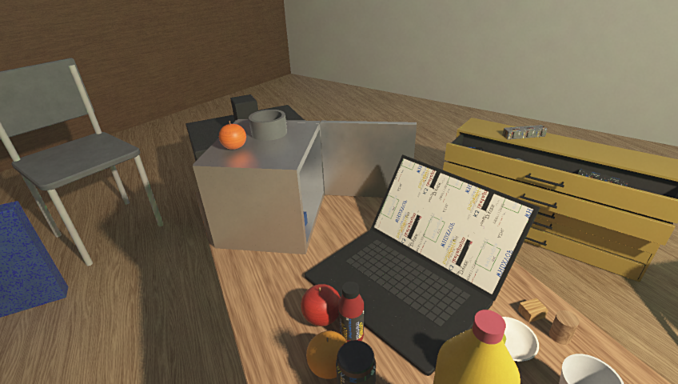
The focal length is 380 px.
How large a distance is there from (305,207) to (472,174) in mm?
951

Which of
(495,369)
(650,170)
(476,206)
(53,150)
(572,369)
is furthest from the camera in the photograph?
(53,150)

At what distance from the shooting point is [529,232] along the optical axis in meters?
1.819

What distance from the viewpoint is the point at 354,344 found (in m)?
0.589

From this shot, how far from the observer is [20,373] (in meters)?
1.359

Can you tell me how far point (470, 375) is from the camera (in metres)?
0.390

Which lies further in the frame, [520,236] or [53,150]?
[53,150]

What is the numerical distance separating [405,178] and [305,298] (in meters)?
0.401

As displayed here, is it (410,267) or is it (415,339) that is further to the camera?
(410,267)

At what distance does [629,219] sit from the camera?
1397 mm

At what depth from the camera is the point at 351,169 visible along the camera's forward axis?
1.102 metres

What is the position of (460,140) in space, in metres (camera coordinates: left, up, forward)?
(-0.591, 0.252, 1.836)

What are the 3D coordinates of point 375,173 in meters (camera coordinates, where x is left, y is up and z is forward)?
(-0.106, 0.055, 1.098)

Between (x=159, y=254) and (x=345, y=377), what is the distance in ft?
5.248

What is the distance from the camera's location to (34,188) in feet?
6.158

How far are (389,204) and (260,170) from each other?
0.346 m

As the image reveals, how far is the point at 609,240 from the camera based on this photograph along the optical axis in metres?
1.609
